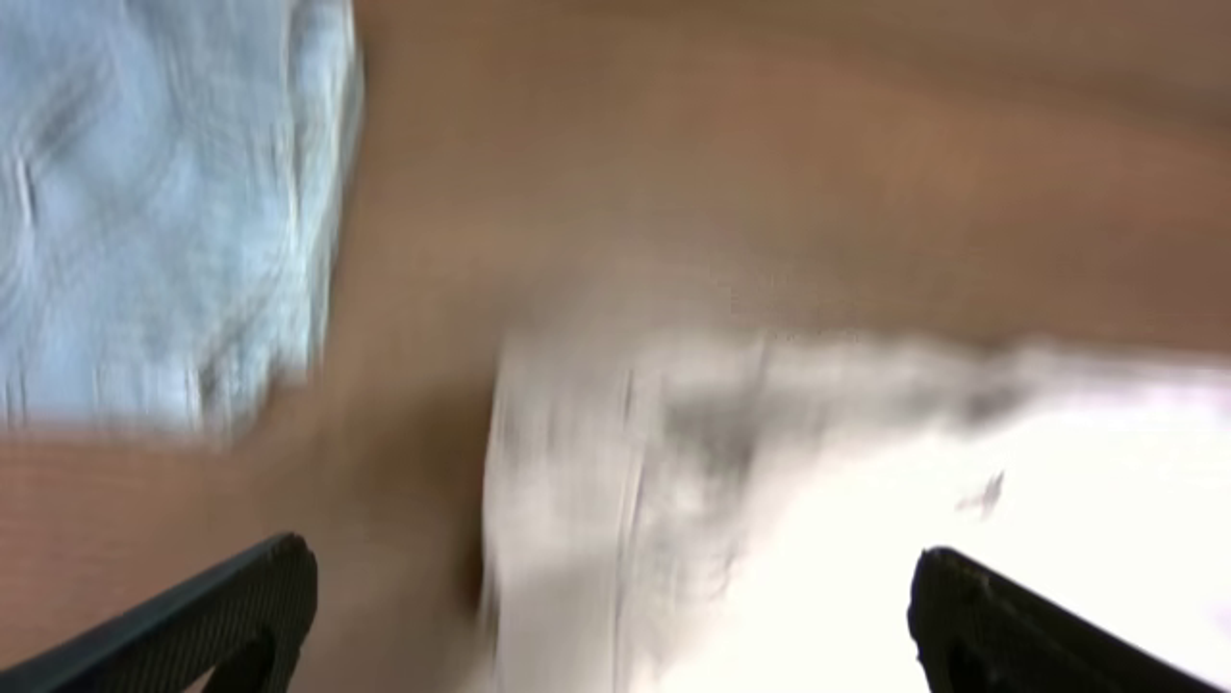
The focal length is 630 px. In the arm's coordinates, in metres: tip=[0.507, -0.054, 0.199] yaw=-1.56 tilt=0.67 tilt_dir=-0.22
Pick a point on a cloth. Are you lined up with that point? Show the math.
Cloth: at (181, 99)
Where the gripper would land if lowered vertically: (538, 501)
Offset right in the image ≈ -0.156 m
Offset up in the image ≈ 0.164 m
Image right, in the arm's axes = (cos(yaw), sin(yaw)) = (cos(-1.56), sin(-1.56)) = (0.011, -1.000)
Image up, in the arm's axes = (-sin(yaw), cos(yaw)) = (1.000, 0.011)
Move = offset right × image right + offset up × image up = -0.156 × (0.011, -1.000) + 0.164 × (1.000, 0.011) = (0.162, 0.158) m
Target = tip + move = (0.507, -0.054) + (0.162, 0.158) = (0.669, 0.104) m
Length of the move = √(0.162² + 0.158²) = 0.226 m
Lined up (within 0.02 m)? 0.226 ≥ 0.02, so no
